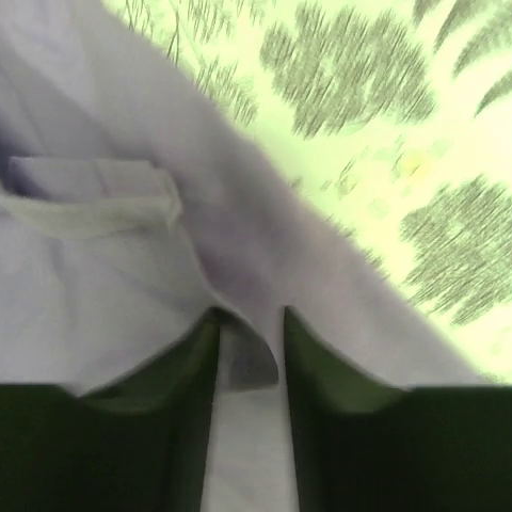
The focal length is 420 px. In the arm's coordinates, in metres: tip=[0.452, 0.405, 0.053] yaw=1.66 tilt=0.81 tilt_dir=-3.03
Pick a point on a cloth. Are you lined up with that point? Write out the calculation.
Cloth: at (94, 208)
Going straight down, the gripper lands at: (252, 304)
Error right in the image ≈ -0.058 m
Error up in the image ≈ 0.037 m
Image right, in the arm's axes = (cos(yaw), sin(yaw)) = (cos(1.66), sin(1.66)) = (-0.089, 0.996)
Image up, in the arm's axes = (-sin(yaw), cos(yaw)) = (-0.996, -0.089)
Move = error right × image right + error up × image up = -0.058 × (-0.089, 0.996) + 0.037 × (-0.996, -0.089) = (-0.032, -0.061) m
New position = tip + move = (0.452, 0.405) + (-0.032, -0.061) = (0.420, 0.344) m
Distance to move = √((-0.032)² + (-0.061)²) = 0.069 m
Lined up (within 0.02 m)? 0.069 ≥ 0.02, so no
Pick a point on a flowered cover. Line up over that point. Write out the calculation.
Flowered cover: at (430, 122)
Going straight down, the gripper lands at: (252, 304)
Error right in the image ≈ 0.073 m
Error up in the image ≈ 0.075 m
Image right, in the arm's axes = (cos(yaw), sin(yaw)) = (cos(1.66), sin(1.66)) = (-0.089, 0.996)
Image up, in the arm's axes = (-sin(yaw), cos(yaw)) = (-0.996, -0.089)
Move = error right × image right + error up × image up = 0.073 × (-0.089, 0.996) + 0.075 × (-0.996, -0.089) = (-0.081, 0.066) m
New position = tip + move = (0.452, 0.405) + (-0.081, 0.066) = (0.371, 0.471) m
Distance to move = √((-0.081)² + 0.066²) = 0.104 m
Lined up already (within 0.02 m)? 0.104 ≥ 0.02, so no
